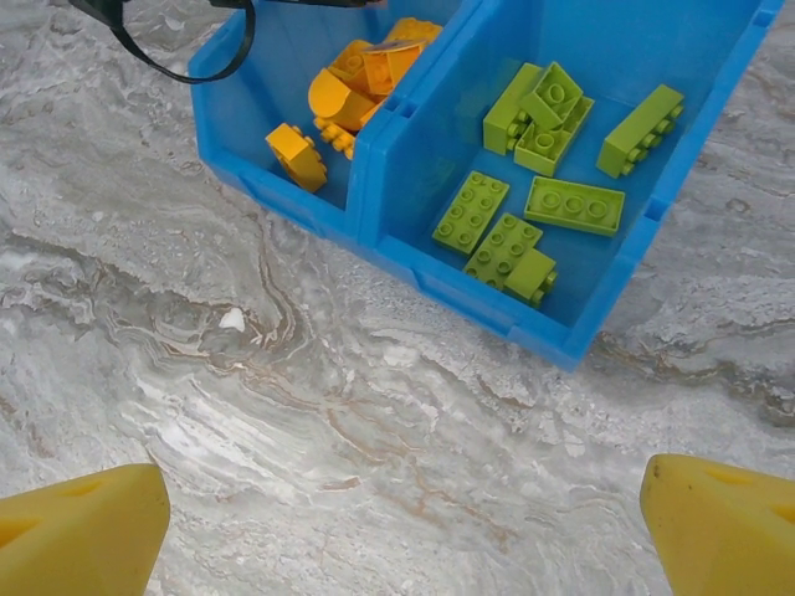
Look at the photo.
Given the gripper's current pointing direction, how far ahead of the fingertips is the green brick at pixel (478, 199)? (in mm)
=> approx. 287 mm
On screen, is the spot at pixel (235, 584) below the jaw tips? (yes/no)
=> yes
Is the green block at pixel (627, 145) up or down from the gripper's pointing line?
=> up
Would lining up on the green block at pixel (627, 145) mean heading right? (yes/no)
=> yes
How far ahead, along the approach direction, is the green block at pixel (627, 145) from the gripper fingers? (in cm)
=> approx. 27.5 cm
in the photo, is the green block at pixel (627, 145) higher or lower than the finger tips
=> higher
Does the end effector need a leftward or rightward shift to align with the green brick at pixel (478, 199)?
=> right
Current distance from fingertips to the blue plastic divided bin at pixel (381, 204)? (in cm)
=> approx. 21.8 cm
